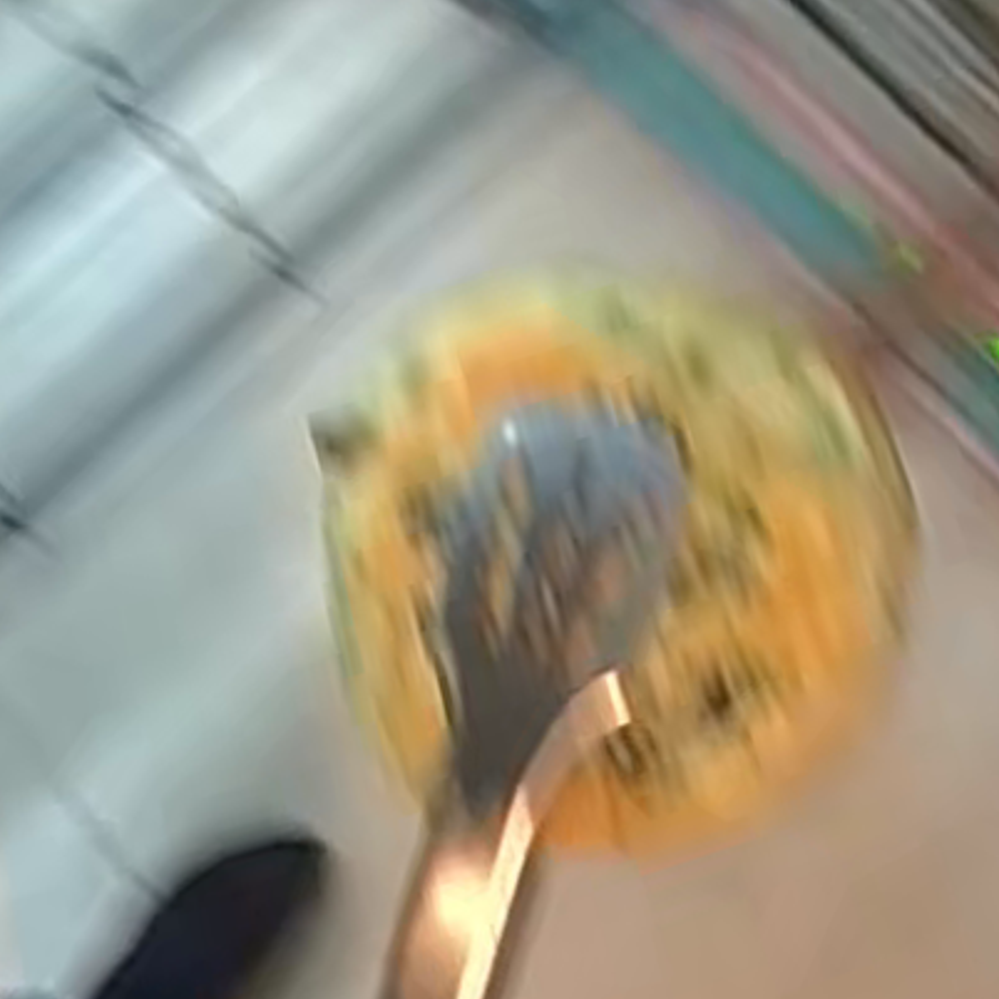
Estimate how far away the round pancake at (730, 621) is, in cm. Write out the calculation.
Endpoints: (323, 561), (916, 561)
Physical span ≈ 11.5 cm
Span in pixels = 916 − 323 = 593 px
Focal length ≈ 1780 px
Depth = focal length × physical span / span in pixels = 1780 × 11.5 / 593 = 34.5 cm
